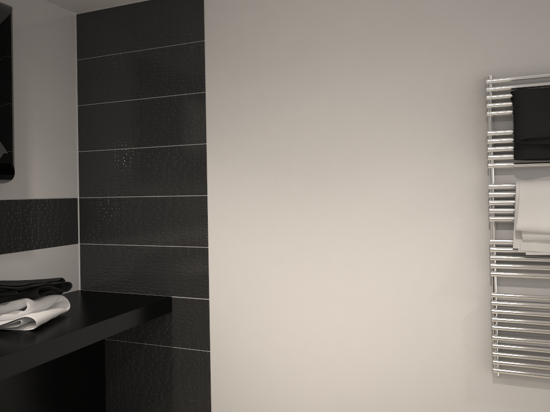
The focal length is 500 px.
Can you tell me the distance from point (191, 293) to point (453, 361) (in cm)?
136

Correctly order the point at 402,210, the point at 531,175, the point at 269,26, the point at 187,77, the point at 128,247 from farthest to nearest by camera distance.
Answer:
the point at 128,247 > the point at 187,77 > the point at 269,26 > the point at 402,210 > the point at 531,175

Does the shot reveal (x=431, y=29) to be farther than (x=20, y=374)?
No

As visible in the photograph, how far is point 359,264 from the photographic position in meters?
2.39

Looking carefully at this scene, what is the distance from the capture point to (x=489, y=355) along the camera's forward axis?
2186 mm

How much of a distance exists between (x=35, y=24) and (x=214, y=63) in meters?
1.03

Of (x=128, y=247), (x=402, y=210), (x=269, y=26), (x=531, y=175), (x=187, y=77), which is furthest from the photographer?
(x=128, y=247)

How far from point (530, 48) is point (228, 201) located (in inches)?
62.2

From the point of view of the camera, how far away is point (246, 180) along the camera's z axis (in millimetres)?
2599

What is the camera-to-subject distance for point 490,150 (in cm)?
211

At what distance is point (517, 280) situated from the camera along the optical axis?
7.00 feet

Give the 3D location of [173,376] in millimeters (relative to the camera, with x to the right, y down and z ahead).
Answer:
(-561, 945, 2806)

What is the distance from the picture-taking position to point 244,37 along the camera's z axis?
2.58m

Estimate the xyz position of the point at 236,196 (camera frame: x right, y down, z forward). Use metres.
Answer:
(-0.20, -0.05, 2.63)

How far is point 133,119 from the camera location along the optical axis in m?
2.86

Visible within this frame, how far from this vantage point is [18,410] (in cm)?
244

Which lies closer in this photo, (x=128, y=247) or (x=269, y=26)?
(x=269, y=26)

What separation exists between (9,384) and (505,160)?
2.48 meters

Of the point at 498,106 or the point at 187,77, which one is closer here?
the point at 498,106

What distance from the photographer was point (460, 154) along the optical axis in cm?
220

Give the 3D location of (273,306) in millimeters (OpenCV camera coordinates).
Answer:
(-9, 511, 2567)

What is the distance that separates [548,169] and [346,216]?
34.9 inches

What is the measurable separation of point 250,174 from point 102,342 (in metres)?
1.36
